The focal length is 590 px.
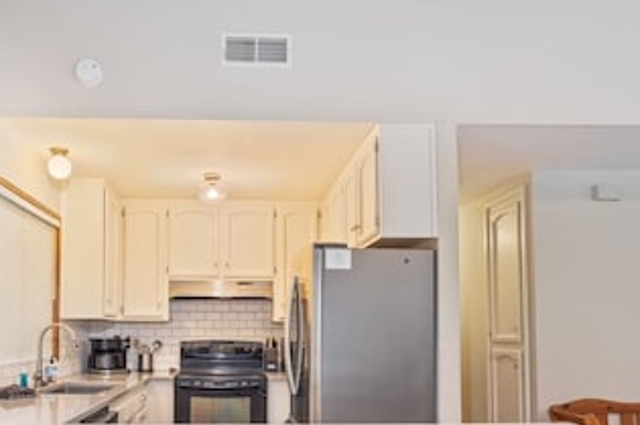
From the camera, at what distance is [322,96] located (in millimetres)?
3220

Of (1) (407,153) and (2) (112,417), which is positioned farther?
(1) (407,153)

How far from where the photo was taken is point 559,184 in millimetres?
4496

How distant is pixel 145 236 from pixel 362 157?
1958 mm

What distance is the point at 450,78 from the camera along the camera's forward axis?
10.9 feet

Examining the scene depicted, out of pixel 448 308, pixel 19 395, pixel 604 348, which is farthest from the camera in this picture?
pixel 604 348

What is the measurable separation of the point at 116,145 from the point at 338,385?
180 centimetres

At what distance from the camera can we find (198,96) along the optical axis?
3108 millimetres

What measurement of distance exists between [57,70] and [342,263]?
1755 mm

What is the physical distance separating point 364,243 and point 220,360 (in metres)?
1.54

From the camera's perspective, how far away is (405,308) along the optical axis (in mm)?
3013

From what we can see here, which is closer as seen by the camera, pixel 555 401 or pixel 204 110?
pixel 204 110

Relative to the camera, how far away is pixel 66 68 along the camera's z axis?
302 cm

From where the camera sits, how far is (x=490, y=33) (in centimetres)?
339

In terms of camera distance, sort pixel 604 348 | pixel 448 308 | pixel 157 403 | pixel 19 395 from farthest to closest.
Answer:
pixel 604 348, pixel 157 403, pixel 448 308, pixel 19 395

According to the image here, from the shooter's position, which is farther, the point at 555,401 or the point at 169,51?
the point at 555,401

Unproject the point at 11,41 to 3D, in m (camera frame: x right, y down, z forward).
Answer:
(-1.59, -0.86, 2.99)

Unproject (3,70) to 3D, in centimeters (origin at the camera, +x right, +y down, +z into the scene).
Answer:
(-162, -72, 296)

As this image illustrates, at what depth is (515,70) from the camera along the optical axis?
3.38m

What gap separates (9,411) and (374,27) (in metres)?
2.58

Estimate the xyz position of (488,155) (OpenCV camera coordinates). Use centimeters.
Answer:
(101, -32, 386)

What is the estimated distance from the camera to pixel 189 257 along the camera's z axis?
14.5 feet

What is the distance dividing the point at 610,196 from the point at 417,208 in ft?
6.92
